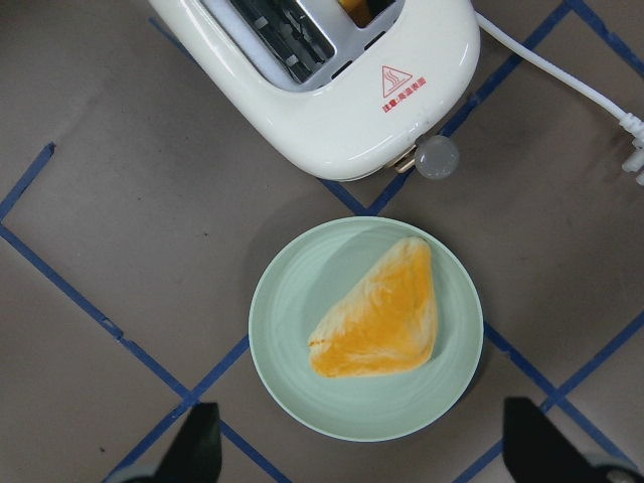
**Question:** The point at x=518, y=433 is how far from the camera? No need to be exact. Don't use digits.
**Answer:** Five inches.

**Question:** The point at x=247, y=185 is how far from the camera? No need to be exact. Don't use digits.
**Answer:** Sixteen inches.

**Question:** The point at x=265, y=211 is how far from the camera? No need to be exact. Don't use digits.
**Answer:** Sixteen inches.

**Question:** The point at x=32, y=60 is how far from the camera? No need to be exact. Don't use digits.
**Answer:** Sixteen inches.

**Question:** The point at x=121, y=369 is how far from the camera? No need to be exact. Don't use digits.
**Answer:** Seventeen inches.

